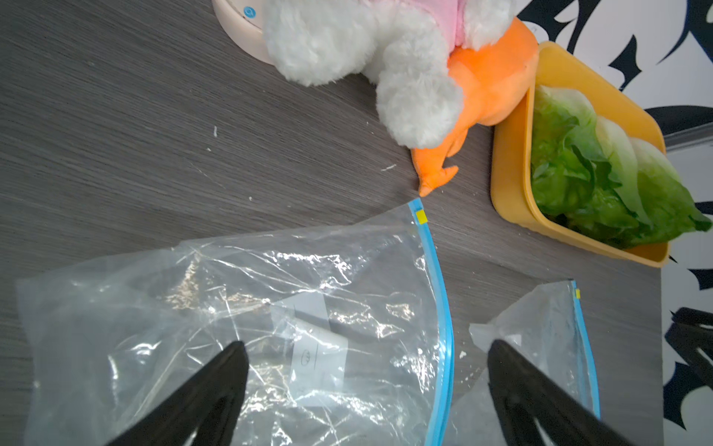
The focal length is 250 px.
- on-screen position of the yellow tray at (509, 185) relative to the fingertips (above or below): Above
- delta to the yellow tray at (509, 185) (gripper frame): Right: 18.7 cm, down: 2.5 cm, forward: 23.8 cm
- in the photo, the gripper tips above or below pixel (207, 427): Above
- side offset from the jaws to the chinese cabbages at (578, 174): Right: 24.4 cm
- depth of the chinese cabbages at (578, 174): 28.2 cm
